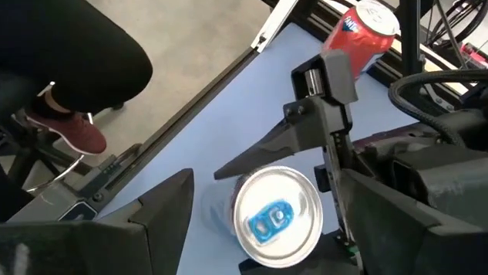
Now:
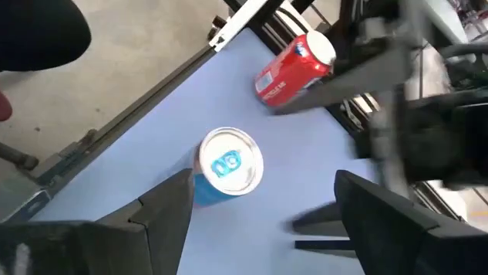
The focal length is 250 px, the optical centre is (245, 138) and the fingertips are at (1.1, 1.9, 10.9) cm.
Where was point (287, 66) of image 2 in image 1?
[337, 48]
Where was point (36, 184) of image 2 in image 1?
[75, 196]
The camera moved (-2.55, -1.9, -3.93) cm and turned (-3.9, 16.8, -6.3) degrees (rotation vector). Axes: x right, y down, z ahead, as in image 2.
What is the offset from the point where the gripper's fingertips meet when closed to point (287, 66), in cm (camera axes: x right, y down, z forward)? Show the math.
In image 1: (337, 48)
Lens distortion: small
Corrected for the turn = (337, 48) rotated by (3.9, -16.8, 6.3) degrees = (271, 41)
Disparity in y = 41 - 66 = -25 px
Pixels from centre = 41 - 138 = -97 px
Depth = (focal length · move down - pixels from centre · move ahead) / disparity = (250 · (-1.9) - (-97) · (-3.93)) / (-25) = (-475 - 381.21) / (-25) = -856.21 / (-25) = 34.2 cm
Right of the camera ≈ 5.9 cm
Down from the camera ≈ -9.8 cm
Offset = (right, down, depth) - fingertips = (5.9, -9.8, 34.2) - (1.1, 1.9, 10.9) = (4.8, -11.7, 23.3) cm
Between the fingers? no
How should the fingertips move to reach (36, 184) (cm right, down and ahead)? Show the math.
In image 1: (75, 196)
Lens distortion: small
Corrected for the turn = (75, 196) rotated by (3.9, -16.8, 6.3) degrees = (-67, 164)
Disparity in x = -67 - 36 = -103 px
Pixels from centre = -67 - 245 = -312 px
Depth = (focal length · move right - pixels from centre · move ahead) / disparity = (250 · (-2.55) - (-312) · (-3.93)) / (-103) = (-637.5 - 1226.16) / (-103) = -1863.66 / (-103) = 18.1 cm
Right of the camera ≈ -15.3 cm
Down from the camera ≈ 3.4 cm
Offset = (right, down, depth) - fingertips = (-15.3, 3.4, 18.1) - (1.1, 1.9, 10.9) = (-16.4, 1.5, 7.2) cm
Between the fingers? no
